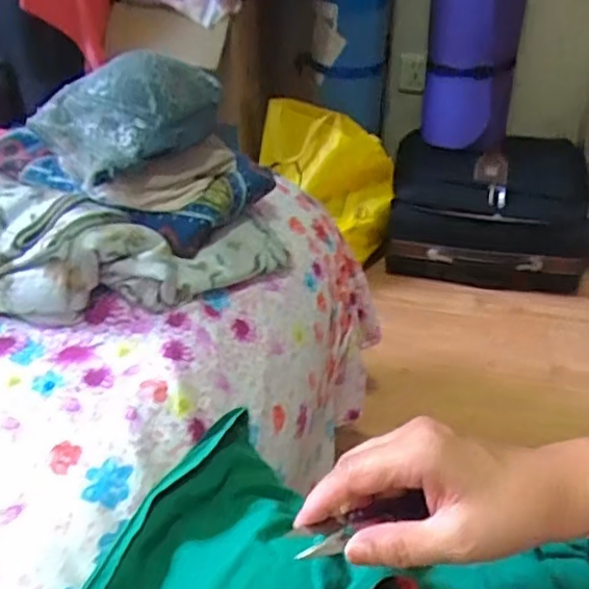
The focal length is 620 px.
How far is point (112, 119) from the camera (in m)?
0.559
